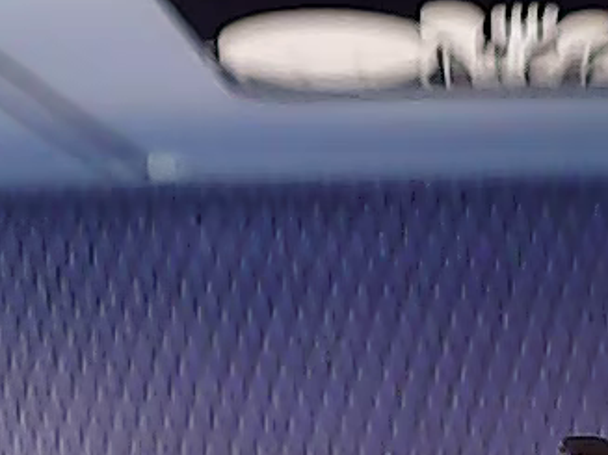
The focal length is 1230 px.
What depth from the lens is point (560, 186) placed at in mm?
381

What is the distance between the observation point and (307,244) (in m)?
0.393

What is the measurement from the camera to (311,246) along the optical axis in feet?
1.290

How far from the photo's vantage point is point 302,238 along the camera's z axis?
0.394 metres
